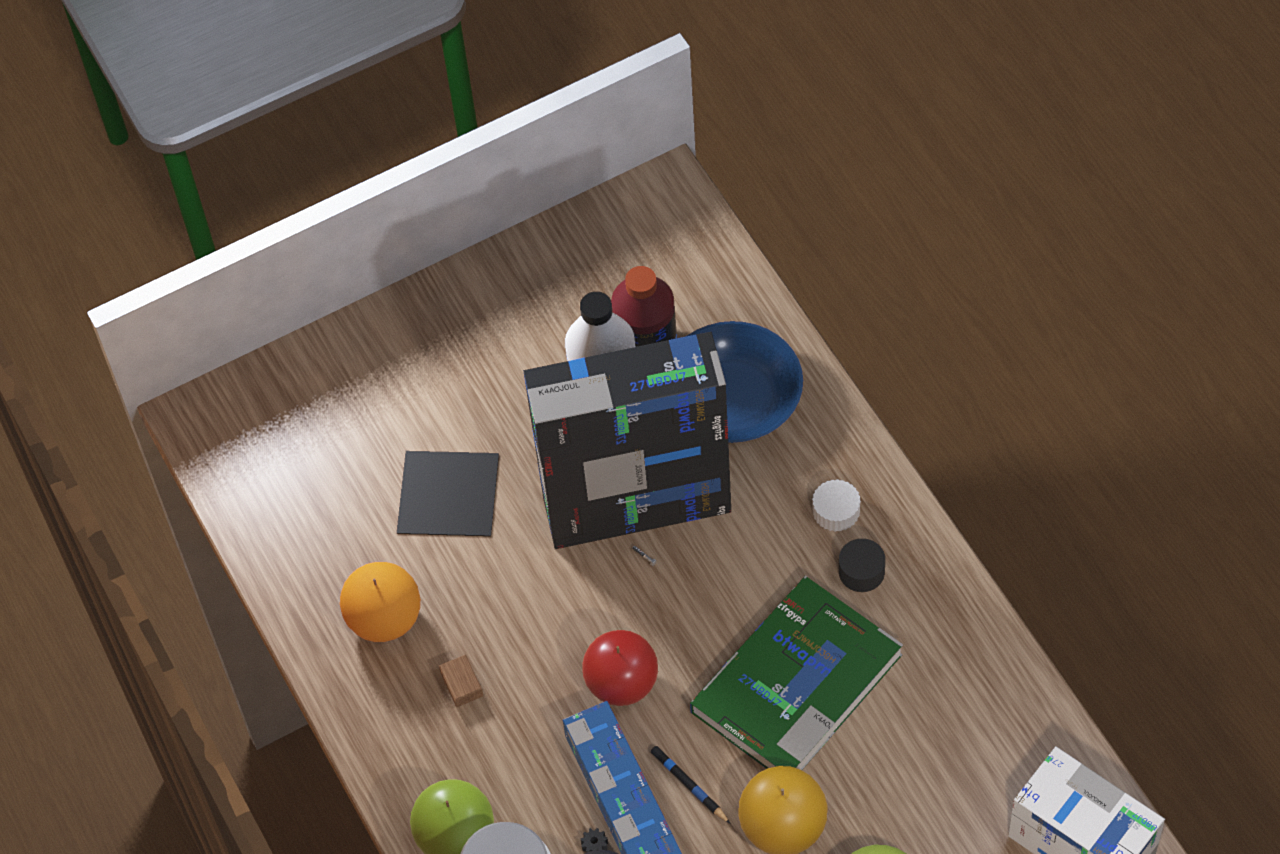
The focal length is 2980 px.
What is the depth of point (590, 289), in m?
3.039
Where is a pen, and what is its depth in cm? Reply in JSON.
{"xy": [688, 783], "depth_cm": 274.5}
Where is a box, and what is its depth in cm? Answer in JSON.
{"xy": [631, 439], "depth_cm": 274.0}
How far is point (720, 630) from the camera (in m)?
2.834
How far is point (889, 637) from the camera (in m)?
2.797
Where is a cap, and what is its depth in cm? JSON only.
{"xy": [836, 505], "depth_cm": 287.3}
